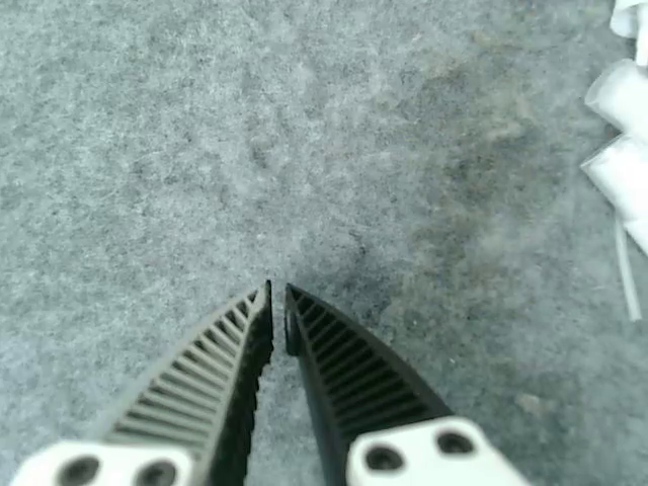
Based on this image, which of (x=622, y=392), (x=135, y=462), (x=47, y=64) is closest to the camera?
(x=135, y=462)

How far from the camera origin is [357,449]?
7.5 cm

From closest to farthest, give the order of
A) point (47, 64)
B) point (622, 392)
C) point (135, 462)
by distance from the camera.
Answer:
point (135, 462) → point (622, 392) → point (47, 64)

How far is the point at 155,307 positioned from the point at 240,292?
2.9 cm

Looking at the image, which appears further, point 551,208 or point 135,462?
point 551,208

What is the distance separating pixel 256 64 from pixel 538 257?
0.416 ft

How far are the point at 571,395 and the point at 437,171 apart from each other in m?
0.09

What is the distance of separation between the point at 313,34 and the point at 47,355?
0.15 metres

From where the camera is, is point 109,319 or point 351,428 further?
point 109,319

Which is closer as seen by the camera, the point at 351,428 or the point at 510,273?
the point at 351,428

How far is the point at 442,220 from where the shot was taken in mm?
162

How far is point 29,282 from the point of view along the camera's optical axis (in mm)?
155

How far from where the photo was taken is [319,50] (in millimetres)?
181

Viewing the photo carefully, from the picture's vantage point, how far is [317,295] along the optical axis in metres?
0.15

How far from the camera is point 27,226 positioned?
0.16 meters

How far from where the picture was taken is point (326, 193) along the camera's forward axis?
0.538 feet

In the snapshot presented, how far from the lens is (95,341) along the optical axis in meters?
0.15

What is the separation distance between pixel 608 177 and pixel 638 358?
61mm

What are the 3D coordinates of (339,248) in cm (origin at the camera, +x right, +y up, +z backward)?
(0.6, -0.1, -15.9)

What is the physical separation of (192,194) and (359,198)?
6.0cm

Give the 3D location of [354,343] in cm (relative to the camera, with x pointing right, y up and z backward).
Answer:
(0.8, -2.4, -11.0)

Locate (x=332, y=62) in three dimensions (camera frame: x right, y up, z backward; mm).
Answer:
(4, 72, -179)

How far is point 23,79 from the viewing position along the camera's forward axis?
177 millimetres
